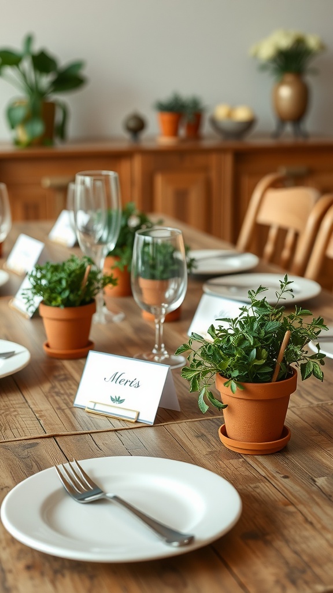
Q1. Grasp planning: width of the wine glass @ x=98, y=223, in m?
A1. 0.07

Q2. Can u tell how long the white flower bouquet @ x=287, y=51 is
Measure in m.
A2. 0.27

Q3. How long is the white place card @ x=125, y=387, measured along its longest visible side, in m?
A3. 0.13

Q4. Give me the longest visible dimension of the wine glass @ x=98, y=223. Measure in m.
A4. 0.25

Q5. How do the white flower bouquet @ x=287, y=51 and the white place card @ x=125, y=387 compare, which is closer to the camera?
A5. white place card

